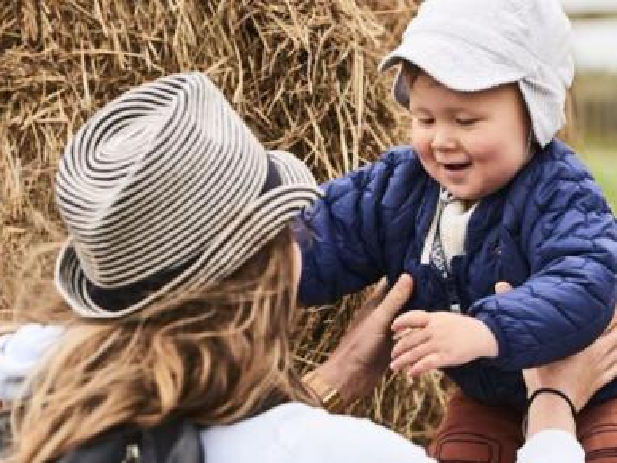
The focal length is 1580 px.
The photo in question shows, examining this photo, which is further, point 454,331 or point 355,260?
point 355,260

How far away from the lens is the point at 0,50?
3059mm

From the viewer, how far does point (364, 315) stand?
2.80 metres

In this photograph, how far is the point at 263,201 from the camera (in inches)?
75.6

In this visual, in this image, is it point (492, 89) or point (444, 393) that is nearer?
point (492, 89)

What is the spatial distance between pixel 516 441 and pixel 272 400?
820 mm

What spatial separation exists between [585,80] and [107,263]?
515 inches

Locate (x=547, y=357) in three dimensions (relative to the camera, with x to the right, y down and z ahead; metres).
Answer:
(0.35, 0.19, 2.34)

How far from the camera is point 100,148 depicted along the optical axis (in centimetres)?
193

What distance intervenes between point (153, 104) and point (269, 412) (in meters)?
0.42

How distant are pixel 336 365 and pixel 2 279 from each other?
0.71 m

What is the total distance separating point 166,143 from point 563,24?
2.92 ft

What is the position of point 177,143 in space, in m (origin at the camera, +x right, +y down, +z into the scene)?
(-0.16, -0.10, 1.87)

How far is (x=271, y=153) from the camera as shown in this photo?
2.07 m

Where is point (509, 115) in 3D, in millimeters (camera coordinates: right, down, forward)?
(312, -180, 2449)

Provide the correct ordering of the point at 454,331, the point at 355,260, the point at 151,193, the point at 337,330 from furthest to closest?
1. the point at 337,330
2. the point at 355,260
3. the point at 454,331
4. the point at 151,193

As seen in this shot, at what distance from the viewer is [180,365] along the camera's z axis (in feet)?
6.26

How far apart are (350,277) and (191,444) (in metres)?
0.86

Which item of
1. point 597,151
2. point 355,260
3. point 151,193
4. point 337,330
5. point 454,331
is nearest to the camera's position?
point 151,193

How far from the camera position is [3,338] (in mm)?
2194

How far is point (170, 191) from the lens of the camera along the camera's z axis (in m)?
1.86

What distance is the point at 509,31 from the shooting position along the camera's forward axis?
2.42 metres

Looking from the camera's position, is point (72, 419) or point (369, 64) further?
point (369, 64)
